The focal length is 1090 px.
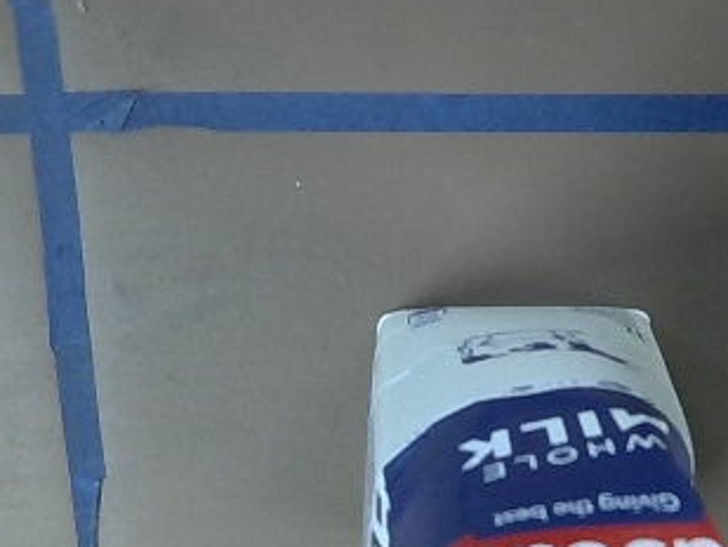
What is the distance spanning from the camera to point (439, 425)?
19.8 centimetres

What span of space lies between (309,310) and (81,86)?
0.266 feet

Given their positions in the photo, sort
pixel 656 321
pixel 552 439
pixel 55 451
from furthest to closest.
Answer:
pixel 55 451 → pixel 656 321 → pixel 552 439

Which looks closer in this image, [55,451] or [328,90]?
[328,90]

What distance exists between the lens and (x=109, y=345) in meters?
0.312

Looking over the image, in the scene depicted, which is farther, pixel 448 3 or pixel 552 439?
pixel 448 3

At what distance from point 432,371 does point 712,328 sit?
0.347ft

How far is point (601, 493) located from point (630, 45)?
6.21 inches

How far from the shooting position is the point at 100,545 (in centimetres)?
32.9

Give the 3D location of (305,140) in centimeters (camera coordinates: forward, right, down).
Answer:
(29.3, -1.5, -3.5)

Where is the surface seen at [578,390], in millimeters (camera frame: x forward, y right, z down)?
(193, 39, 21)

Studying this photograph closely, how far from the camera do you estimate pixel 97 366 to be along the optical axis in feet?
1.031

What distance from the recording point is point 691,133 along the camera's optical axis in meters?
0.285

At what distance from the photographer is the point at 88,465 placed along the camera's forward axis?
1.056ft

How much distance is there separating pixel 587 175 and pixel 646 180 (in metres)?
0.016

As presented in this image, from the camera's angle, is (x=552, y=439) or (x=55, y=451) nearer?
(x=552, y=439)

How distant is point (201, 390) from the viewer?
31.4 cm

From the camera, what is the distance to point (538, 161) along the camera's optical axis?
0.290 meters

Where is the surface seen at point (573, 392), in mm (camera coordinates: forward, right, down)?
(192, 37, 21)

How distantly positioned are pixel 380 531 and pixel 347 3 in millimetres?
140

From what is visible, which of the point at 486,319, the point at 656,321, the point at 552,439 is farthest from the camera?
the point at 656,321

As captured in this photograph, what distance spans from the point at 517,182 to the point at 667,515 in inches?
6.03

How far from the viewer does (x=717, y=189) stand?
0.945 ft
